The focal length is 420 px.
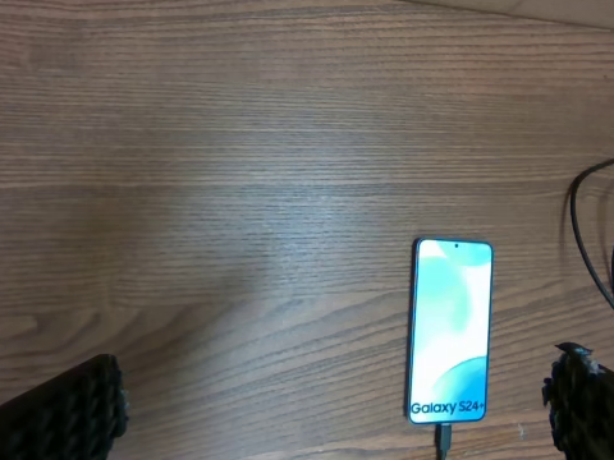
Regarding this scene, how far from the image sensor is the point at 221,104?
1.062ft

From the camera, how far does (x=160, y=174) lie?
312 mm

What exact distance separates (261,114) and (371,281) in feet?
0.534

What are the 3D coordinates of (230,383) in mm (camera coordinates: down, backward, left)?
(117, -319, 58)

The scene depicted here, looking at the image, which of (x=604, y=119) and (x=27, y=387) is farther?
(x=604, y=119)

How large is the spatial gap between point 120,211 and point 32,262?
0.066m

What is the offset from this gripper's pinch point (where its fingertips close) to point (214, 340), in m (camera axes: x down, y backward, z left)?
(0.050, -0.222, 0.073)

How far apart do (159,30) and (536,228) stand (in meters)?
0.368

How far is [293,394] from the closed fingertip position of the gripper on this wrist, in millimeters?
253

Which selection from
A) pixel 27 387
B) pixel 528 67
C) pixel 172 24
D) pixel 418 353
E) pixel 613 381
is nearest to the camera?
pixel 613 381

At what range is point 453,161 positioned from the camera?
368 millimetres

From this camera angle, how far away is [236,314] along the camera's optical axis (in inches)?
12.64

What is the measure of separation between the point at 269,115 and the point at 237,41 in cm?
6.2

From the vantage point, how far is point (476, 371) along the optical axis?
35.6 centimetres

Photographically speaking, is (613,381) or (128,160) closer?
(613,381)

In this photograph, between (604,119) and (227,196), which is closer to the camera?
(227,196)

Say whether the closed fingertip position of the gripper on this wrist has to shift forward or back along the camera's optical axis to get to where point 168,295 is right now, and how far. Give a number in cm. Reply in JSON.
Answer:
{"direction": "forward", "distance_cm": 21.5}

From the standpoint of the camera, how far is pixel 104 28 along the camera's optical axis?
0.307 m

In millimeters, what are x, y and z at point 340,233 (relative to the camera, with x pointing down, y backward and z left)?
(3, -342, -28)

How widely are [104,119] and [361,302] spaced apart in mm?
240

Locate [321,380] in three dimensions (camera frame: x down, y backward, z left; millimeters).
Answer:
(121, -334, -12)

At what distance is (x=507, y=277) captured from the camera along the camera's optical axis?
377 millimetres

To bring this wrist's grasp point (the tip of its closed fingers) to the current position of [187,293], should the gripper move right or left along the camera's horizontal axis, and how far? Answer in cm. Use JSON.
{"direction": "left", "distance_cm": 9.2}

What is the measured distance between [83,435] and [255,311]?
0.244 metres

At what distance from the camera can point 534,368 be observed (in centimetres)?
38.1

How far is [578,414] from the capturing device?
83mm

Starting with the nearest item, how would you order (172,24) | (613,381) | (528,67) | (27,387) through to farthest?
(613,381) < (27,387) < (172,24) < (528,67)
